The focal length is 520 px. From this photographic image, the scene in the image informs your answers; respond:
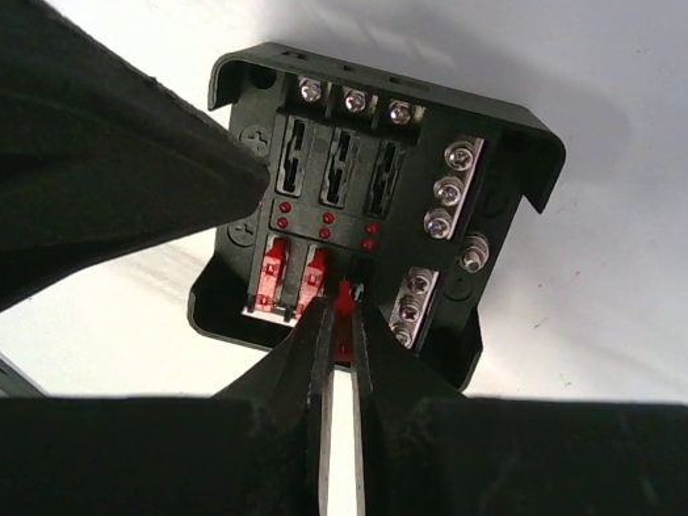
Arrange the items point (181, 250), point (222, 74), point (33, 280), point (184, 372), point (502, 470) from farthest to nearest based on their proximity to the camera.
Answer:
point (184, 372), point (181, 250), point (222, 74), point (33, 280), point (502, 470)

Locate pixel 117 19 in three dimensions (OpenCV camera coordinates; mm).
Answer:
(-68, -72, 154)

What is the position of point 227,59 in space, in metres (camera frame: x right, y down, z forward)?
(-0.028, -0.048, 0.123)

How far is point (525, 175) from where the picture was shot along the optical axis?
0.144 metres

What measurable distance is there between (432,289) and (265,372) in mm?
80

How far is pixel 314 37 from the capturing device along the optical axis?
0.494 feet

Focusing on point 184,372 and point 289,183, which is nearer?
point 289,183

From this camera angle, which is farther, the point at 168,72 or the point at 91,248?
the point at 168,72

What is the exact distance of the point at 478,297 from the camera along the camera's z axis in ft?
0.554

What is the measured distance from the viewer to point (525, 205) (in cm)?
16.8

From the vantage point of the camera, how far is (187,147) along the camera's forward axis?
65mm

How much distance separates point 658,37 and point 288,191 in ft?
0.364

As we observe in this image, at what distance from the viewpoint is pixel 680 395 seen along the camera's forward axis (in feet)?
0.646

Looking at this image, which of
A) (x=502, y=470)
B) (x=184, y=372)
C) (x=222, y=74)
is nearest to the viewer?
(x=502, y=470)

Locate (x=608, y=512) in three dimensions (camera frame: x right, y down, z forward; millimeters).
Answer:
(15, 14, 29)

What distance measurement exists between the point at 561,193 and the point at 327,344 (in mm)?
100

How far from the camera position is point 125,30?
0.156 m

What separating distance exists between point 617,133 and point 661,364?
0.310ft

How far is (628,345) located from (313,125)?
142 mm

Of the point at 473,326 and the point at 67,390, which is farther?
the point at 67,390

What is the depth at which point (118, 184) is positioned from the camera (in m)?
0.063

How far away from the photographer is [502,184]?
15.1cm

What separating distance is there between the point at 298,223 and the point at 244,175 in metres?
0.074
